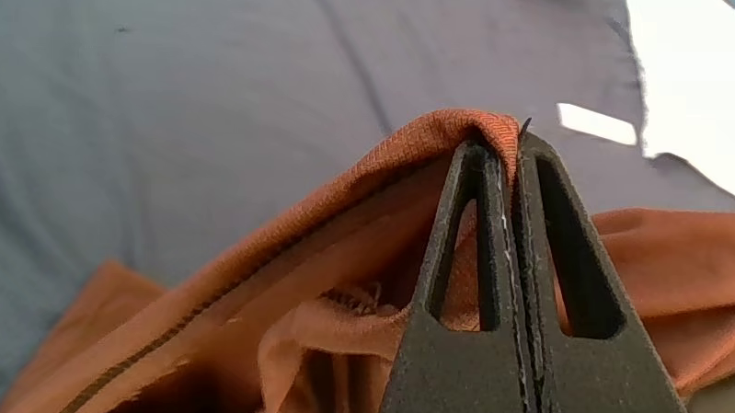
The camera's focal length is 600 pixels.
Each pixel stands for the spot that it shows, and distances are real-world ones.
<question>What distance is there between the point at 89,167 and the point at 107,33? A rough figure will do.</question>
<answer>Straight line: 17 centimeters.</answer>
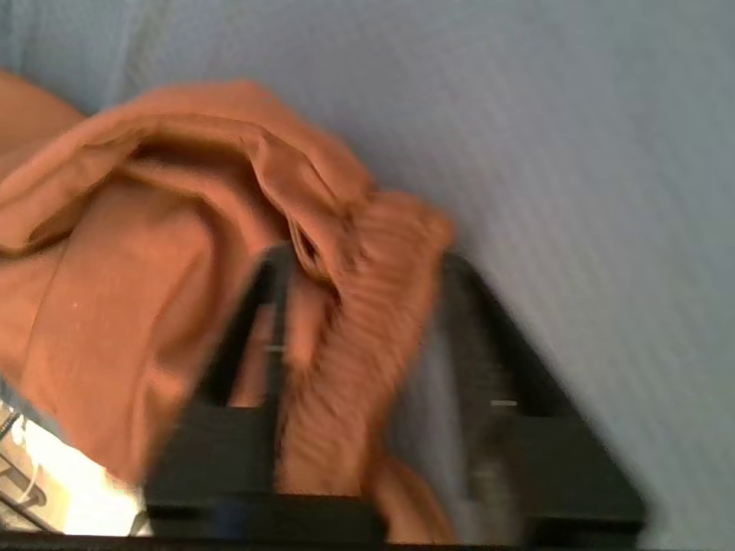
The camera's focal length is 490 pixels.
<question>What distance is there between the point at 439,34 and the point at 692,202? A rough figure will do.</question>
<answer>Straight line: 12 centimeters.</answer>
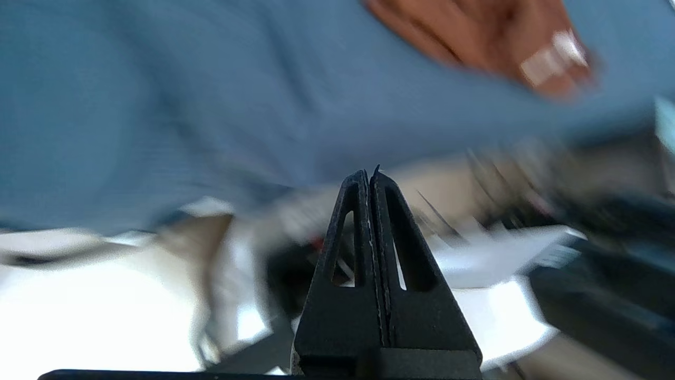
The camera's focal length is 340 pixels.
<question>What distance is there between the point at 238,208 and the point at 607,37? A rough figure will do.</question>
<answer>Straight line: 76 centimeters.</answer>
